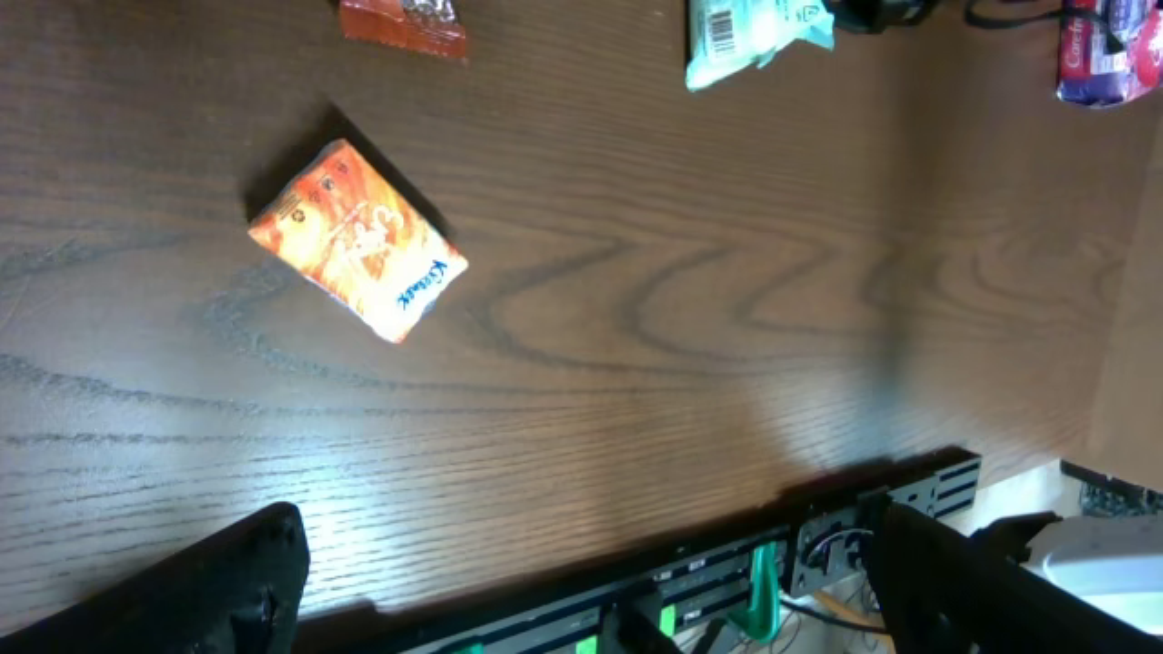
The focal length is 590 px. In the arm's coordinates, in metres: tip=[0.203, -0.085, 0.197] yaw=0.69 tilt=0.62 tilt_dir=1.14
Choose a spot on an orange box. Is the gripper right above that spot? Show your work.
Orange box: at (340, 226)
Spot straight below the gripper: (332, 324)
Offset right in the picture ~ 0.000 m
Offset up in the picture ~ 0.045 m
Picture right, in the arm's axes = (cos(yaw), sin(yaw)) = (cos(0.69), sin(0.69)) = (0.771, 0.637)
Picture up, in the arm's axes = (-sin(yaw), cos(yaw)) = (-0.637, 0.771)
Move = offset right * picture right + offset up * picture up = 0.000 * (0.771, 0.637) + 0.045 * (-0.637, 0.771) = (-0.029, 0.035) m
New position = tip + move = (0.203, -0.085) + (-0.029, 0.035) = (0.174, -0.050) m
Length of the move = sqrt((-0.029)**2 + 0.035**2) = 0.045 m
Lined up (within 0.02 m)? 0.045 >= 0.02, so no
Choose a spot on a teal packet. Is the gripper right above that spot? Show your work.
Teal packet: at (740, 28)
Spot straight below the gripper: (332, 324)
Offset right in the picture ~ 0.221 m
Offset up in the picture ~ 0.155 m
Picture right, in the arm's axes = (cos(yaw), sin(yaw)) = (cos(0.69), sin(0.69)) = (0.771, 0.637)
Picture up, in the arm's axes = (-sin(yaw), cos(yaw)) = (-0.637, 0.771)
Move = offset right * picture right + offset up * picture up = 0.221 * (0.771, 0.637) + 0.155 * (-0.637, 0.771) = (0.072, 0.260) m
New position = tip + move = (0.203, -0.085) + (0.072, 0.260) = (0.275, 0.175) m
Length of the move = sqrt(0.072**2 + 0.260**2) = 0.270 m
Lined up (within 0.02 m)? 0.270 >= 0.02, so no
